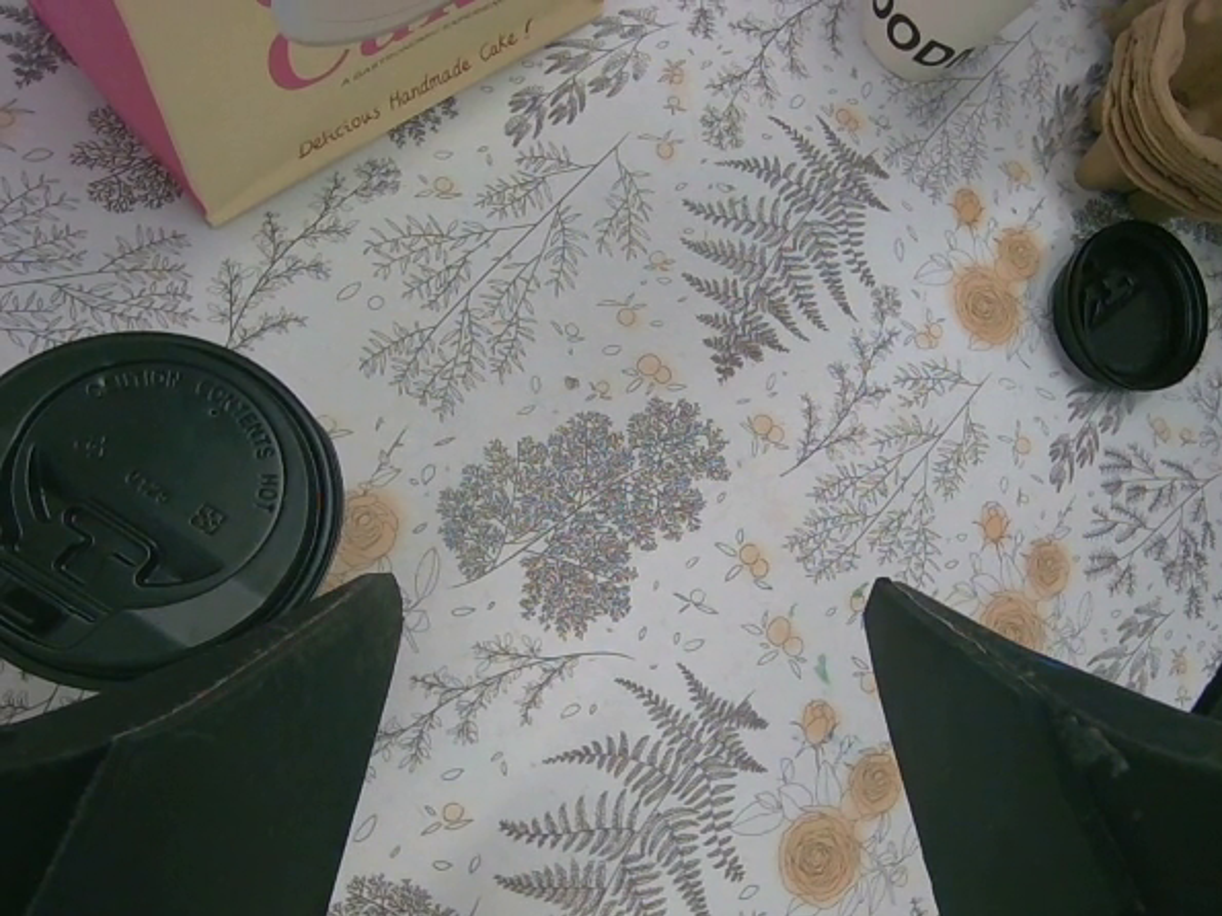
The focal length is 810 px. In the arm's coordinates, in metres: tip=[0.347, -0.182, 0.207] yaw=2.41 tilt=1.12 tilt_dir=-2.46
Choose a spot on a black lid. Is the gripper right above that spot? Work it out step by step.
Black lid: pixel (1130, 298)
Spot straight below the gripper: (495, 640)
Gap right in the image ≈ 0.338 m
Gap up in the image ≈ 0.192 m
Image right, in the arm's axes = (cos(yaw), sin(yaw)) = (cos(2.41), sin(2.41)) = (-0.744, 0.668)
Image up, in the arm's axes = (-sin(yaw), cos(yaw)) = (-0.668, -0.744)
Move = gap right × image right + gap up × image up = 0.338 × (-0.744, 0.668) + 0.192 × (-0.668, -0.744) = (-0.380, 0.083) m
Target = tip + move = (0.347, -0.182) + (-0.380, 0.083) = (-0.033, -0.099) m
Length of the move = √((-0.380)² + 0.083²) = 0.389 m
Lined up (within 0.02 m)? 0.389 ≥ 0.02, so no
